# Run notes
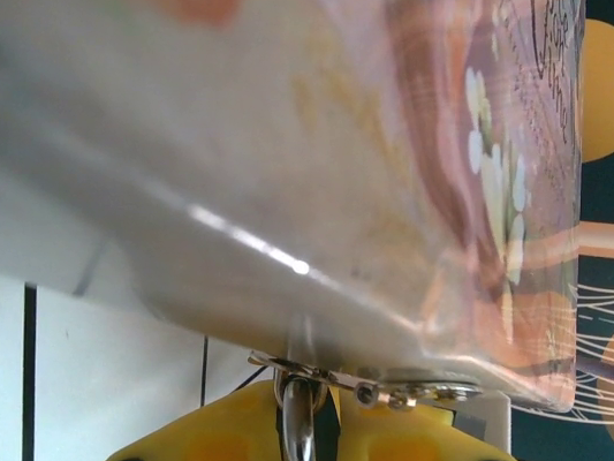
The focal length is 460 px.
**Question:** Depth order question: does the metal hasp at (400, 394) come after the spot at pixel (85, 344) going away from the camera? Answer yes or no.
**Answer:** no

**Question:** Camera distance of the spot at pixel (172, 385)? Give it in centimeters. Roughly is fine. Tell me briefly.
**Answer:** It's about 20 cm away.

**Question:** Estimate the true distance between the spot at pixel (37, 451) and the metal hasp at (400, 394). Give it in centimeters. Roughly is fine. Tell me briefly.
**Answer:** Close to 12 cm.

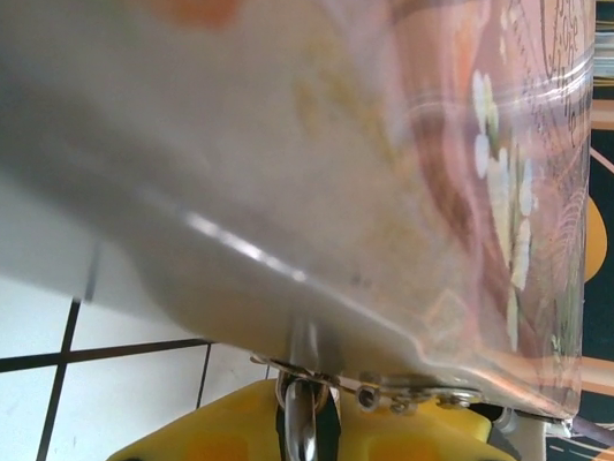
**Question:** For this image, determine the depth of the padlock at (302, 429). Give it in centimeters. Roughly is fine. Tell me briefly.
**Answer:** The depth is 7 cm.

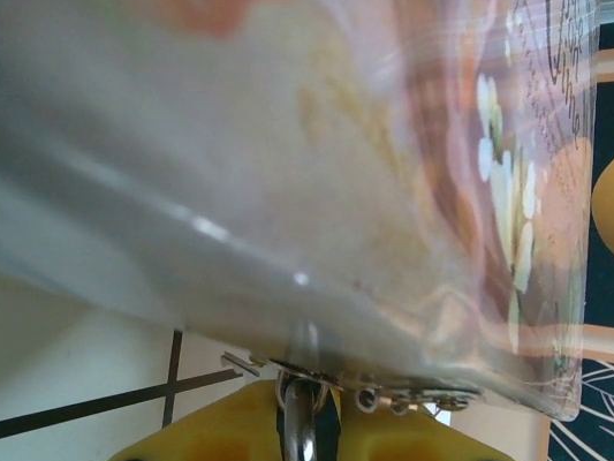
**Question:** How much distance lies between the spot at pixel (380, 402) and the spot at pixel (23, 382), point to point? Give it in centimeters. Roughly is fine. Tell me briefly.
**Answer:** Close to 8 cm.

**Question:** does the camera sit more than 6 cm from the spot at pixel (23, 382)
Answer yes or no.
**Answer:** yes

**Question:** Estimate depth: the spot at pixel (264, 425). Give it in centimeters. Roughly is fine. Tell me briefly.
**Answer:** It's 7 cm away.

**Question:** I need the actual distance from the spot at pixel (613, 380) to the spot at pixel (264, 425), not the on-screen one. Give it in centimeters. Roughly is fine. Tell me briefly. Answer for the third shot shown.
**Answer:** Approximately 61 cm.

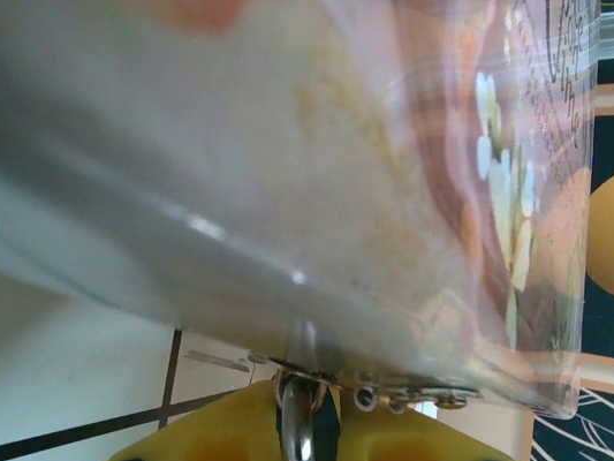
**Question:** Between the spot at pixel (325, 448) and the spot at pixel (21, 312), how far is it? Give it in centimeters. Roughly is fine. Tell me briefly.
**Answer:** About 8 cm apart.

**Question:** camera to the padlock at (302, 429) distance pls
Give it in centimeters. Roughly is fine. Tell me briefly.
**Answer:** About 7 cm from the camera.

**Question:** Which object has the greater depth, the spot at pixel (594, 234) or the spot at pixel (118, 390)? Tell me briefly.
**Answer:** The spot at pixel (594, 234) sits farther back.

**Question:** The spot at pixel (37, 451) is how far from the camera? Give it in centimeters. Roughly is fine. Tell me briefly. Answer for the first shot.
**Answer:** The camera is 13 cm from the spot at pixel (37, 451).

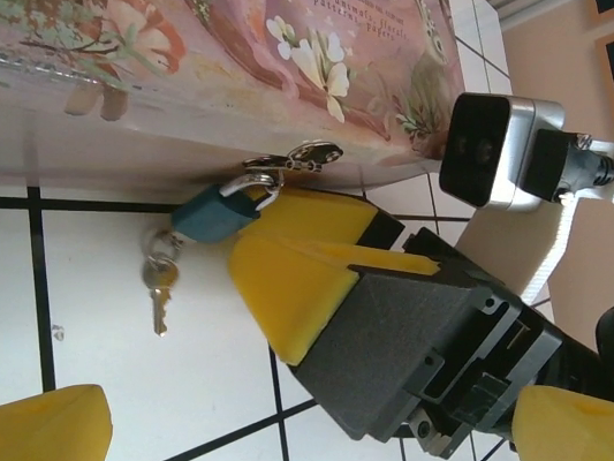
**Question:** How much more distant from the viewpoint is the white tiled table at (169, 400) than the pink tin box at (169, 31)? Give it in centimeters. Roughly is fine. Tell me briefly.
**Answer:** The white tiled table at (169, 400) sits 7 cm further back.

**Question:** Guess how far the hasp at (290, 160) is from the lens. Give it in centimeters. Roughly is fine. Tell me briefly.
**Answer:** Approximately 15 cm.

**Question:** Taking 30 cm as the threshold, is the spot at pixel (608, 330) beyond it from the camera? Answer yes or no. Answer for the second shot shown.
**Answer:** yes

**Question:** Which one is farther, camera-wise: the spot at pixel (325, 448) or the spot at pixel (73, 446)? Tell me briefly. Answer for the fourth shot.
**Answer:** It would be the spot at pixel (73, 446).

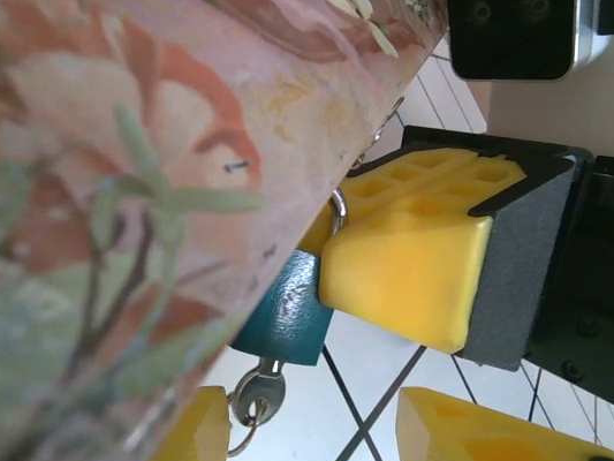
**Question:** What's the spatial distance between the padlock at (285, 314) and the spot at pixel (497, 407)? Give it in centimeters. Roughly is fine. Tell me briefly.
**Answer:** Estimated: 23 cm.

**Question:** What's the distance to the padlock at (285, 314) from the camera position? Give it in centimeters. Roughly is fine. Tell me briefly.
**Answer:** I'd estimate 10 cm.

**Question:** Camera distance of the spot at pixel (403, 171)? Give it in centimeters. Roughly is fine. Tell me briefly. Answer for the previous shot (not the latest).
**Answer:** 20 cm from the camera.

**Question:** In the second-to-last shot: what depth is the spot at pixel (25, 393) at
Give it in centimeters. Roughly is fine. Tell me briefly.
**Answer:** The depth is 14 cm.

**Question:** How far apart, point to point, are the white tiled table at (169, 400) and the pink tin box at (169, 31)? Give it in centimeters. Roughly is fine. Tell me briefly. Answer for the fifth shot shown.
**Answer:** Estimated: 14 cm.

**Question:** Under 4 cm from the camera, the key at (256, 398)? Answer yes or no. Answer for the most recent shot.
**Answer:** no

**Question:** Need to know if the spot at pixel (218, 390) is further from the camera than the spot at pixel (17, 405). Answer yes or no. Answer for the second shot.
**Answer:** yes

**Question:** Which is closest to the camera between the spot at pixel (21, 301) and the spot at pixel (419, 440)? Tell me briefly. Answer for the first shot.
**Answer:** Looks like the spot at pixel (419, 440).

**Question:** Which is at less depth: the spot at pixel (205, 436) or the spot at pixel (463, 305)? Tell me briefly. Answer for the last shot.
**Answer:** It's the spot at pixel (205, 436).

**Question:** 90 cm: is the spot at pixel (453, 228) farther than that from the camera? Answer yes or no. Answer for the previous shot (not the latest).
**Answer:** no

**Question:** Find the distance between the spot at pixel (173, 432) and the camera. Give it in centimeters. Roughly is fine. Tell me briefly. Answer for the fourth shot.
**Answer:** Looks like 7 cm.

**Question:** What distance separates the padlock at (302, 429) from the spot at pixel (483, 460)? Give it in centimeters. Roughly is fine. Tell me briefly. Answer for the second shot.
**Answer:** approx 3 cm

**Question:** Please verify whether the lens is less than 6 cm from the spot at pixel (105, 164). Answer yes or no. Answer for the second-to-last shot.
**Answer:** no

